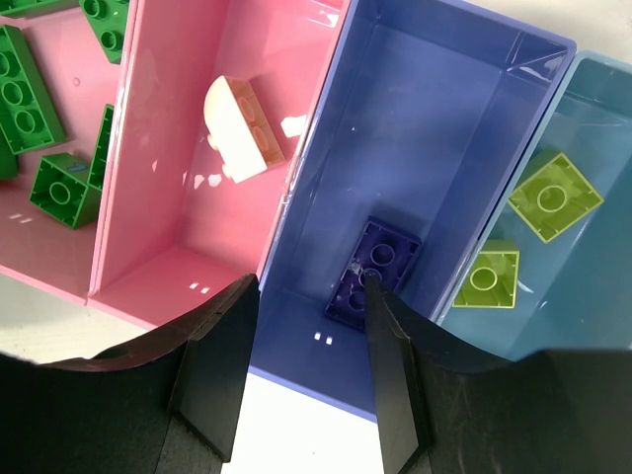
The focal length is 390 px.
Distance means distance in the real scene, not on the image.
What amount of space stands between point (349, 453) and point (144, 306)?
0.608ft

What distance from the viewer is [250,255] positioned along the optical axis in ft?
0.784

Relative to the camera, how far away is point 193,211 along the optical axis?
0.773ft

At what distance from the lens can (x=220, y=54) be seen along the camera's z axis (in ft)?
0.671

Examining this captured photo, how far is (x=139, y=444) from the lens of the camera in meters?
0.062

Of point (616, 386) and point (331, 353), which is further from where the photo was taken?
point (331, 353)

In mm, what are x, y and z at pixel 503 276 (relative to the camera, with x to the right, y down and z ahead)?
(90, 22, 195)

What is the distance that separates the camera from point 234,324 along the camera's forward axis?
11.3 cm

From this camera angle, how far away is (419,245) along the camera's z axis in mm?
209

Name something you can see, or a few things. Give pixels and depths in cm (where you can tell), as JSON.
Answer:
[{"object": "narrow pink bin", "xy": [168, 267], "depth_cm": 22.1}, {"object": "light blue bin", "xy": [592, 99], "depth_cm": 17.4}, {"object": "dark blue brick", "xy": [375, 269]}, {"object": "beige brick", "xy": [242, 128], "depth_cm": 18.2}]

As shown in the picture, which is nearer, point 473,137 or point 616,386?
point 616,386

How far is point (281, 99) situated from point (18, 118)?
0.510 feet

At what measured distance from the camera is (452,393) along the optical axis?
1.95 inches

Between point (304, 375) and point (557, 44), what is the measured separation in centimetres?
16.3

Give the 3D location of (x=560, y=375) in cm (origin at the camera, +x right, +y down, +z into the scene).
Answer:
(2.0, 1.2, 3.2)

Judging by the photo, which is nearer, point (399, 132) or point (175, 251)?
point (399, 132)

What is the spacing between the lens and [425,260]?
20.0 cm

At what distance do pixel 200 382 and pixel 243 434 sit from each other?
23.6cm
